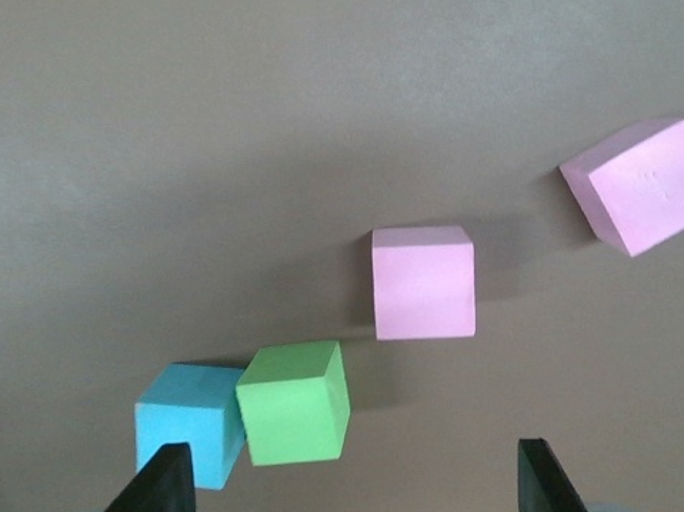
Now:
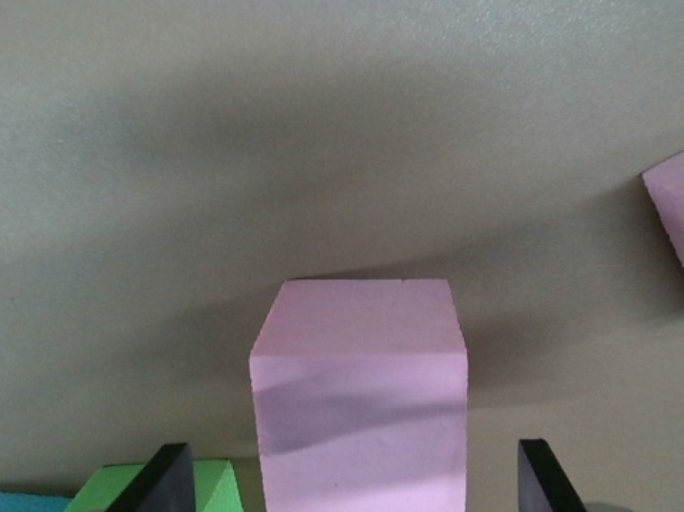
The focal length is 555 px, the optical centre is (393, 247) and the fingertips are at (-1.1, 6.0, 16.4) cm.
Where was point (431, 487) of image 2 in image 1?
[457, 315]
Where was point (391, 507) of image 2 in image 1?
[437, 327]
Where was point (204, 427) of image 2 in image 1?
[325, 318]
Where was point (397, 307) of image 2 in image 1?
[437, 233]
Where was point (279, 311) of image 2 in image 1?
[377, 238]
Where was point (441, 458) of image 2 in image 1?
[462, 299]
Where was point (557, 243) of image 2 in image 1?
[519, 204]
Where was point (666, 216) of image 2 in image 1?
[571, 186]
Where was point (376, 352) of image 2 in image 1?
[430, 245]
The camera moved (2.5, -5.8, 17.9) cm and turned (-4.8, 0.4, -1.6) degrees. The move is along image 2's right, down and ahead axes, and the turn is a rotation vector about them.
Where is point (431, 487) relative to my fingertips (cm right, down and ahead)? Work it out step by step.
Same point in image 1: (457, 315)
Lens distortion: small
With the camera's turn undone = (457, 315) rotated by (4.8, -0.4, 1.6) degrees = (451, 270)
Shift in y = 270 - 487 = -217 px
Pixels from centre = 270 - 247 = 23 px
Depth = (focal length * move down - pixels from centre * move ahead) / shift = (555 * (-5.8) - 23 * 17.9) / (-217) = (-3219 - 411.7) / (-217) = -3630.7 / (-217) = 16.7 cm
Right of the camera = (x - centre x) * depth / focal length = (431 - 393) * 16.7 / 555 = 1.1 cm
Down from the camera = (y - centre y) * depth / focal length = (487 - 247) * 16.7 / 555 = 7.2 cm
Offset = (right, down, depth) - fingertips = (1.1, 7.2, 16.7) - (-1.1, 6.0, 16.4) = (2.2, 1.2, 0.3) cm
Would closing now pinch that exact spot? maybe
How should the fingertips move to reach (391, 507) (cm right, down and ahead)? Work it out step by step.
Same point in image 1: (437, 327)
Lens distortion: small
With the camera's turn undone = (437, 327) rotated by (4.8, -0.4, 1.6) degrees = (431, 281)
Shift in y = 281 - 507 = -226 px
Pixels from centre = 281 - 247 = 34 px
Depth = (focal length * move down - pixels from centre * move ahead) / shift = (555 * (-5.8) - 34 * 17.9) / (-226) = (-3219 - 608.6) / (-226) = -3827.6 / (-226) = 16.9 cm
Right of the camera = (x - centre x) * depth / focal length = (391 - 393) * 16.9 / 555 = -0.1 cm
Down from the camera = (y - centre y) * depth / focal length = (507 - 247) * 16.9 / 555 = 7.9 cm
Offset = (right, down, depth) - fingertips = (-0.1, 7.9, 16.9) - (-1.1, 6.0, 16.4) = (1.0, 1.9, 0.5) cm
Would closing now pinch that exact spot? no
